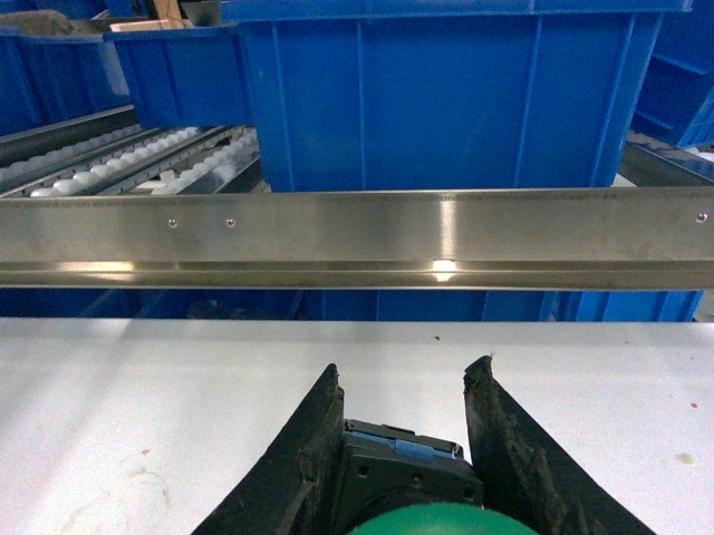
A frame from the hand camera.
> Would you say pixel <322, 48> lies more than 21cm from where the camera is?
Yes
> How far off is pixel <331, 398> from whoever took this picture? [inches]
3.3in
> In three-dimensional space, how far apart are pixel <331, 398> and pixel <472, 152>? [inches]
13.7in
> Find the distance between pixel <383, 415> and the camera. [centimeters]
41.6cm
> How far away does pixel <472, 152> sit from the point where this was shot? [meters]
0.391m
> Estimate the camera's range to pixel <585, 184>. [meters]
0.400m
